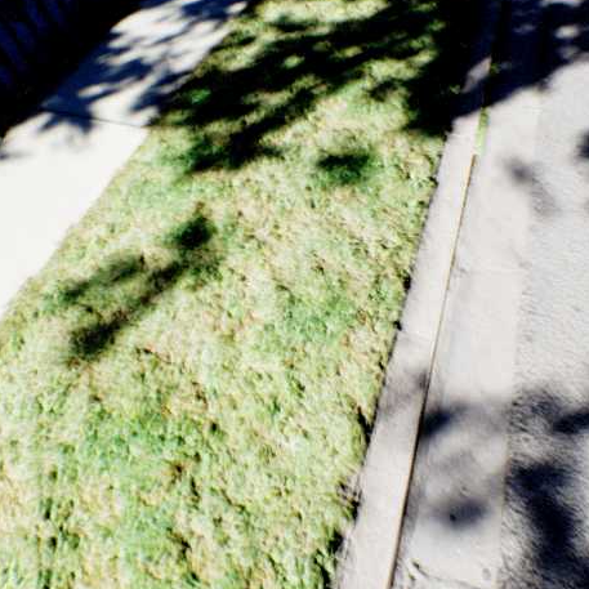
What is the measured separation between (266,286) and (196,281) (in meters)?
0.37

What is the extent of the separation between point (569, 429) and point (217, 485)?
1425 mm

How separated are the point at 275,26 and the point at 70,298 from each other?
2.66m

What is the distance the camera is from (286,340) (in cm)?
193

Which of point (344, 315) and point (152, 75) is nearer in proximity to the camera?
point (344, 315)

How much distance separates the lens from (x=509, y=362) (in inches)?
73.5

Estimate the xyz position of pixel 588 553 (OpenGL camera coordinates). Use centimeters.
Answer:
(104, -90, -154)

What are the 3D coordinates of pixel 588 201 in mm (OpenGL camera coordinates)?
(1622, 516, -2184)

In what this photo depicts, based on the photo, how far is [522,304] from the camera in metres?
1.98

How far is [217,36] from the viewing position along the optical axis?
3.25m

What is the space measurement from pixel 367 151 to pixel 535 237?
1.05 meters

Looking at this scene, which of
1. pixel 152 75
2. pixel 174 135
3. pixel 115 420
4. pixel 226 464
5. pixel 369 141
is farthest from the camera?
pixel 152 75

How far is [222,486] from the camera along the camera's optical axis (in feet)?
5.56

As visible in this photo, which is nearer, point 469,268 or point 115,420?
point 115,420

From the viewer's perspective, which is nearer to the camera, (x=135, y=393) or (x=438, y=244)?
(x=135, y=393)

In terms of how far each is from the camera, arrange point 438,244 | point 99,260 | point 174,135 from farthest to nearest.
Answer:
point 174,135 > point 99,260 > point 438,244

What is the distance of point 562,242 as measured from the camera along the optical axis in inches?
82.4

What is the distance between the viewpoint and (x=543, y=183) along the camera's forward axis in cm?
228

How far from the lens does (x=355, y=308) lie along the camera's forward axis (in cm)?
196

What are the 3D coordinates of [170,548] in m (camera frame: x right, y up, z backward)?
(-0.45, -0.91, -1.63)

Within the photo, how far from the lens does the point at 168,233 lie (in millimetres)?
2316

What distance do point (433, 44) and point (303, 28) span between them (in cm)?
105

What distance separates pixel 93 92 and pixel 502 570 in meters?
3.75
